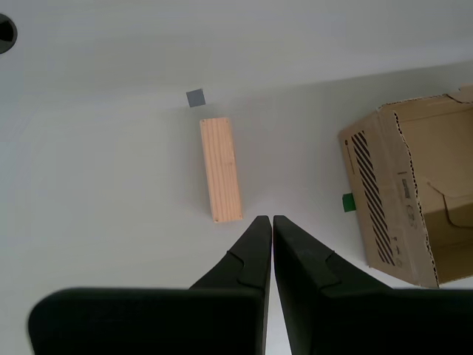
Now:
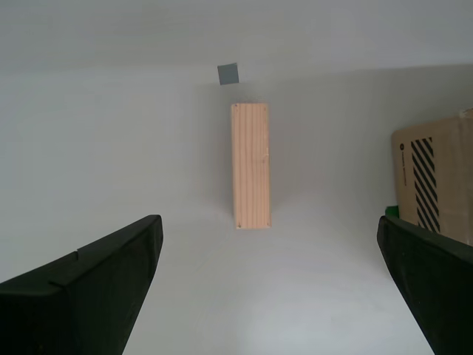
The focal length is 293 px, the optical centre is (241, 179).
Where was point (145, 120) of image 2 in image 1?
[127, 143]
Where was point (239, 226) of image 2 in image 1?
[217, 220]
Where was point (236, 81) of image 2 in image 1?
[203, 103]
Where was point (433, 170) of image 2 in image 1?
[369, 156]
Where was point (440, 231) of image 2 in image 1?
[382, 205]
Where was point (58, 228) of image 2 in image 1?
[56, 245]
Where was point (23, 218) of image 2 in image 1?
[22, 240]
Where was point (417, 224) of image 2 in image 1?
[367, 204]
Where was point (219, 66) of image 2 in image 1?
[187, 93]
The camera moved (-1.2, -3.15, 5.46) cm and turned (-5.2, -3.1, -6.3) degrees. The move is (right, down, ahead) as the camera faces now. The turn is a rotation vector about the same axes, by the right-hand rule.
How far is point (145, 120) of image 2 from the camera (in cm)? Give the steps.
In image 1: (127, 143)
Lens distortion: small
With the camera's turn undone = (127, 143) rotated by (5.2, 3.1, 6.3) degrees = (149, 105)
Shift in y = 105 - 120 = -15 px
Pixels from centre = 105 - 179 = -74 px
Depth = (focal length × move down - pixels from centre × move ahead) / shift = (293 × (-3.15) - (-74) × 5.46) / (-15) = (-922.95 - (-404.04)) / (-15) = -518.91 / (-15) = 34.6 cm
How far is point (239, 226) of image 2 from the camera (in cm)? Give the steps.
In image 1: (217, 220)
Lens distortion: small
With the camera's turn undone = (217, 220) rotated by (5.2, 3.1, 6.3) degrees = (230, 191)
Shift in y = 191 - 226 = -35 px
Pixels from centre = 191 - 179 = 12 px
Depth = (focal length × move down - pixels from centre × move ahead) / shift = (293 × (-3.15) - 12 × 5.46) / (-35) = (-922.95 - 65.52) / (-35) = -988.47 / (-35) = 28.2 cm
